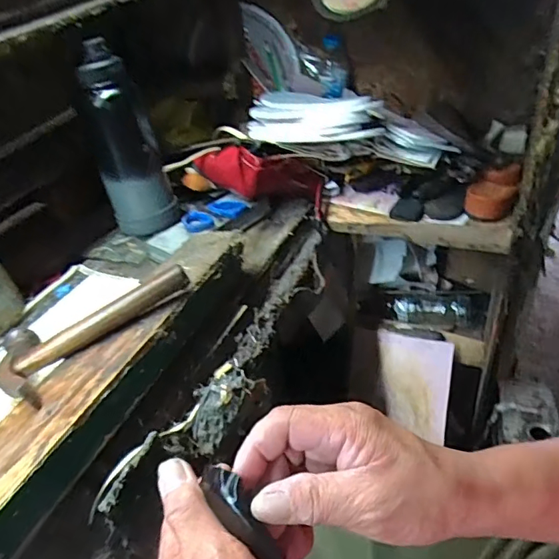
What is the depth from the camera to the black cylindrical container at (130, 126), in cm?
67.4
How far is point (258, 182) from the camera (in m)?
0.70
